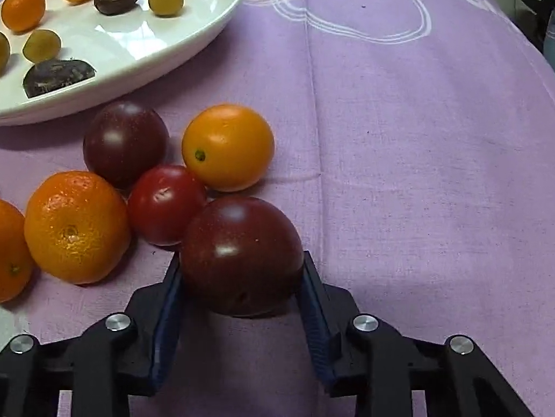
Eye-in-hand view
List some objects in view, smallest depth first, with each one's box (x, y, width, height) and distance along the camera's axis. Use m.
- red cherry tomato: [128, 165, 80, 81], 0.116 m
- dark brown dried date: [23, 59, 72, 39], 0.151 m
- yellow green fruit: [23, 29, 38, 34], 0.185 m

